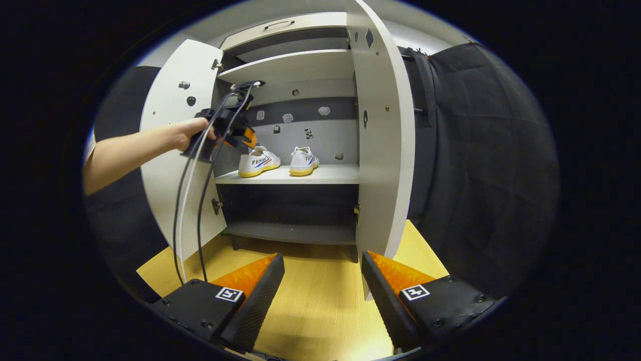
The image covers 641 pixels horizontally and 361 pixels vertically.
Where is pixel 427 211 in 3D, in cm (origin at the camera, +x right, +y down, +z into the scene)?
(71.6, 20.4, 89.4)

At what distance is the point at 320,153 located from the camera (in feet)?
2.159

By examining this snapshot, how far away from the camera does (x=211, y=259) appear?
433mm

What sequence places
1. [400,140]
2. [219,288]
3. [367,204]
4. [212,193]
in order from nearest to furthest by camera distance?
[219,288], [400,140], [367,204], [212,193]

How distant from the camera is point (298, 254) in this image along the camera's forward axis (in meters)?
0.519

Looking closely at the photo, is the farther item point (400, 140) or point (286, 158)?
point (286, 158)

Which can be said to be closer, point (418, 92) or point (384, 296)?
point (384, 296)

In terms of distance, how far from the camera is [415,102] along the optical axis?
72.5cm

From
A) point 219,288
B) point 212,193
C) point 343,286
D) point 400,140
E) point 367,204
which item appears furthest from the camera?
point 212,193

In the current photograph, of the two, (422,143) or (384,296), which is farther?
(422,143)

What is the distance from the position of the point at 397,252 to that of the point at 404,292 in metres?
0.548

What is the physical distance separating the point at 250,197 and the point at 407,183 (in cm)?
71.6

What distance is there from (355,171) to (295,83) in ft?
1.715

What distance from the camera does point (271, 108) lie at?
2.027ft

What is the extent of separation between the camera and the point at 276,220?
55.1 cm

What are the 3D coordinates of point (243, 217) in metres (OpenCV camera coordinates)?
(-0.310, 0.148, 0.571)

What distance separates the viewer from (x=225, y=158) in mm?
516

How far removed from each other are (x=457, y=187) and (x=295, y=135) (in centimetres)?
91.6

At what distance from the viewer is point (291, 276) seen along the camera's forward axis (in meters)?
0.412

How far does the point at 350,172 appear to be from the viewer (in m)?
0.457

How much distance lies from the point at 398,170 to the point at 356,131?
53.9 centimetres

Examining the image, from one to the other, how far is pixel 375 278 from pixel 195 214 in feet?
1.585

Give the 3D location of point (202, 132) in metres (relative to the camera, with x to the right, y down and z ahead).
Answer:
(-0.225, -0.112, 0.223)
